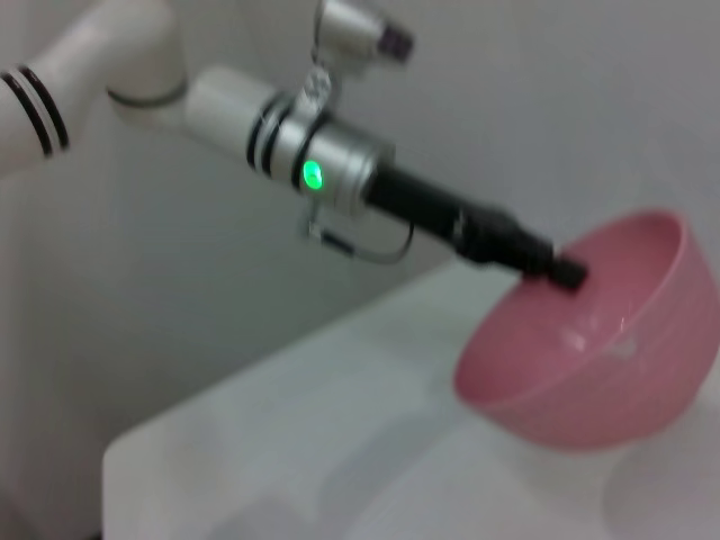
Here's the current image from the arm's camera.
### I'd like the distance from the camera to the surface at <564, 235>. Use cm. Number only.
81.3

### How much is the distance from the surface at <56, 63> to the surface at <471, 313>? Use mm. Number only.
458

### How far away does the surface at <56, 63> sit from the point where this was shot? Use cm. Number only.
40.0

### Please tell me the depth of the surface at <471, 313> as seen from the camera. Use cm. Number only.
71.4

